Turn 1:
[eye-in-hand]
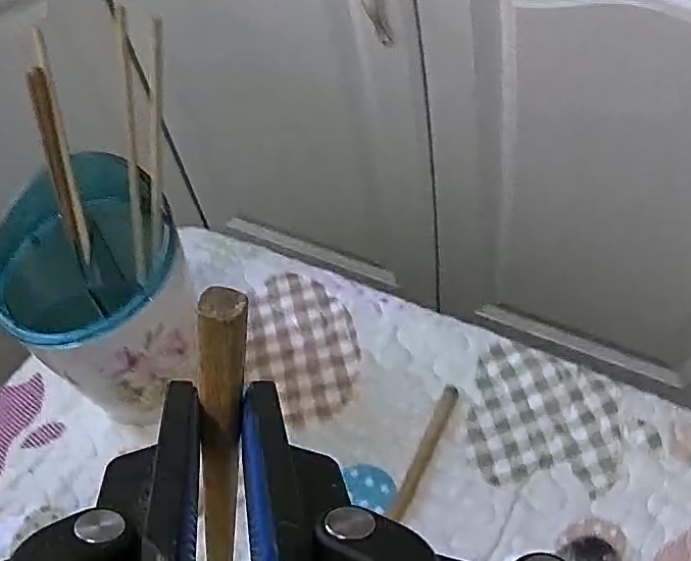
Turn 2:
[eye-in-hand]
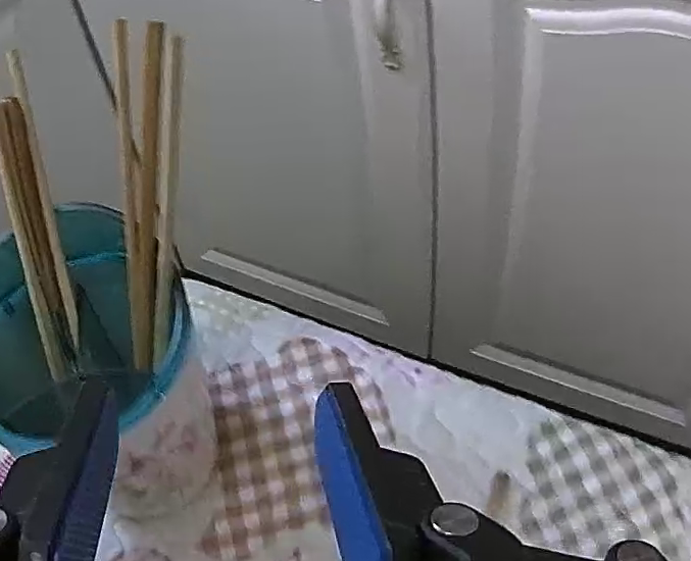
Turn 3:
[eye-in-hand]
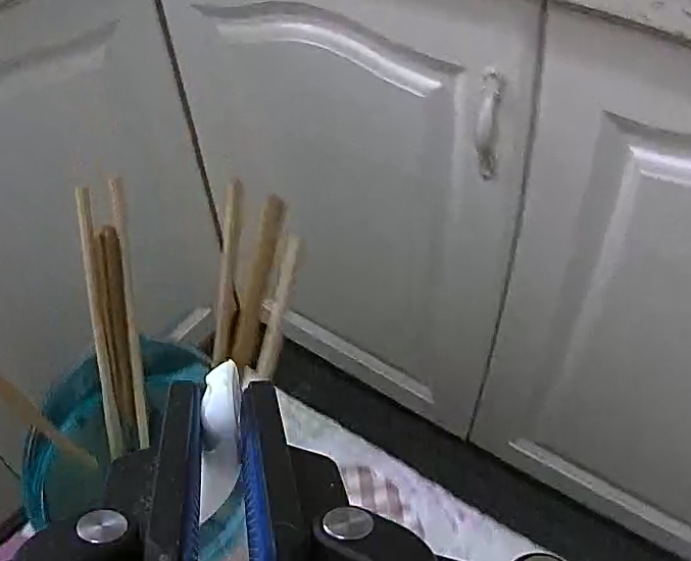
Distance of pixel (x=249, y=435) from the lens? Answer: 10.6 centimetres
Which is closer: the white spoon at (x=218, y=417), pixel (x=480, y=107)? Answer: the white spoon at (x=218, y=417)
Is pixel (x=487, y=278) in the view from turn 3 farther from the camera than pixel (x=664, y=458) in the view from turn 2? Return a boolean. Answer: true
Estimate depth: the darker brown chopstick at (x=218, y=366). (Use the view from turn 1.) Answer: 10.8 centimetres
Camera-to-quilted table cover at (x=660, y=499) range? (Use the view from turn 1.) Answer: 31.7 centimetres
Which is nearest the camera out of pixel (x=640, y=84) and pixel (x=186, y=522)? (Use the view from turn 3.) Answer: pixel (x=186, y=522)
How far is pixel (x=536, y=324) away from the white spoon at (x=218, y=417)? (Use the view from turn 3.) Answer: 58.6 centimetres
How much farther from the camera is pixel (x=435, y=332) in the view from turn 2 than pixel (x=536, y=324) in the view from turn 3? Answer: 20.3 centimetres
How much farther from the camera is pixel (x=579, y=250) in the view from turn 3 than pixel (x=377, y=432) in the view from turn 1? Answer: 18.3 centimetres
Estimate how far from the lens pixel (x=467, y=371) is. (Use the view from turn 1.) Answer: 39.1 centimetres
